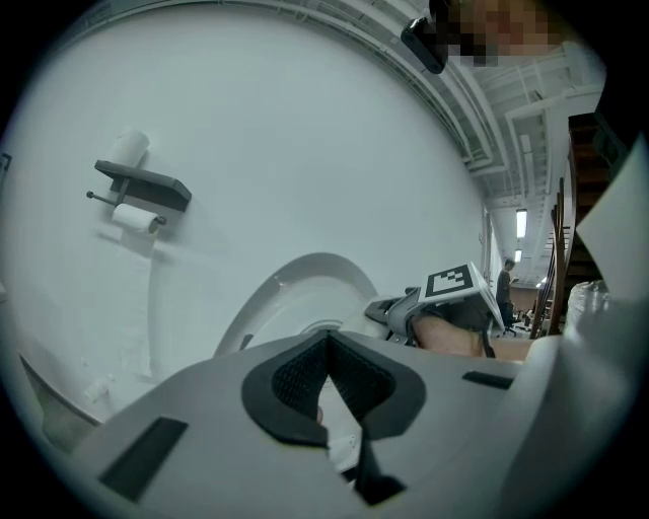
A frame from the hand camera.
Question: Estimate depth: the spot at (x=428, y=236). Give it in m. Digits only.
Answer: 0.737

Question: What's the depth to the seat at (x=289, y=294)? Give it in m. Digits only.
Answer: 0.262

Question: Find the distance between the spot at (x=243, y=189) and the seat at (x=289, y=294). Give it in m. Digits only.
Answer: 0.299

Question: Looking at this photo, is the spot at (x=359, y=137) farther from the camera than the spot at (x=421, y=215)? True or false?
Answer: False

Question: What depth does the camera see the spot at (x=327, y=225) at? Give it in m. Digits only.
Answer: 0.457

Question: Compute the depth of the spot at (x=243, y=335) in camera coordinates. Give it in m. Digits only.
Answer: 0.201

